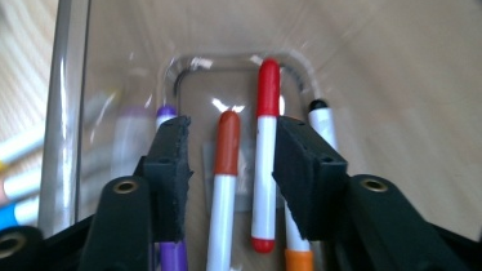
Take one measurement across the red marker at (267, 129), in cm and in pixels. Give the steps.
Physical size ≈ 13.4 cm
Opposite edges: (262, 252), (270, 60)
Size in pixels = √((270 - 262)² + (252 - 60)²) = 192 px
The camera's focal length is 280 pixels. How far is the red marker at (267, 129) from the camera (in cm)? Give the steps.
Distance from the camera = focal length · physical size / size in pixels = 280 · 13.4 / 192 = 19.5 cm
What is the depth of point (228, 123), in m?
0.20
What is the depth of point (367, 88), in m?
0.23
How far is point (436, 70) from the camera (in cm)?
23.9
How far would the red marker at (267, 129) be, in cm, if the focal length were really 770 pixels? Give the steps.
Distance from the camera = focal length · physical size / size in pixels = 770 · 13.4 / 192 = 53.7 cm
